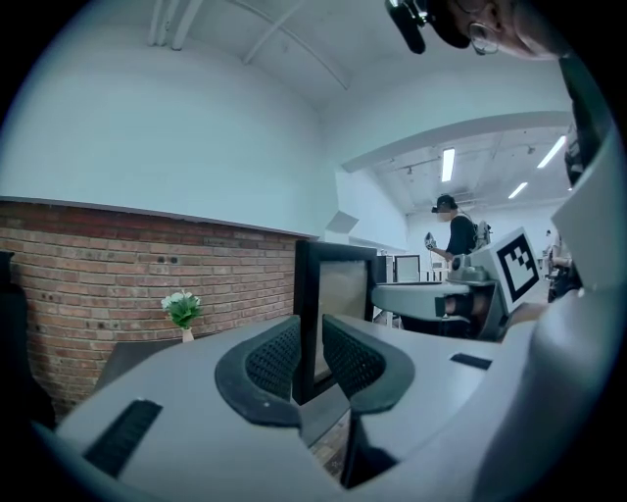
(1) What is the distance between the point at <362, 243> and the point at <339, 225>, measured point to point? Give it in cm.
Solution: 82.2 centimeters
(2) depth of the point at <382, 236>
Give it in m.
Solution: 2.601 meters
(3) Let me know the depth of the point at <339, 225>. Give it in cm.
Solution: 136.9 centimeters
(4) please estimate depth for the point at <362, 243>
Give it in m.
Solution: 2.026 meters
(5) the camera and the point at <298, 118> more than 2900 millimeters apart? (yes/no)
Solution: no
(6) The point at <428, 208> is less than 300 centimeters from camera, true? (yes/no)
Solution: no
